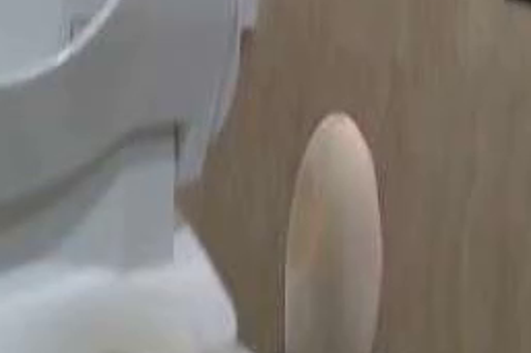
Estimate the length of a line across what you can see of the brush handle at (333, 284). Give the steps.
Real span ≈ 2.5 cm
Edge pixels: (284, 284), (381, 284)
Span in the image = 381 - 284 = 97 px
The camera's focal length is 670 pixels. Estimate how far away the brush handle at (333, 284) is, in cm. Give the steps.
Distance from the camera = focal length * real span / span in the image = 670 * 2.5 / 97 = 17.3 cm
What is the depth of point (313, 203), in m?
0.171
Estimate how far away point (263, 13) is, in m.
0.880
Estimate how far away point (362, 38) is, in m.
0.801
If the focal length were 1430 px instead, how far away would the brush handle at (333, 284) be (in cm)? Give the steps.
Distance from the camera = focal length * real span / span in the image = 1430 * 2.5 / 97 = 36.9 cm
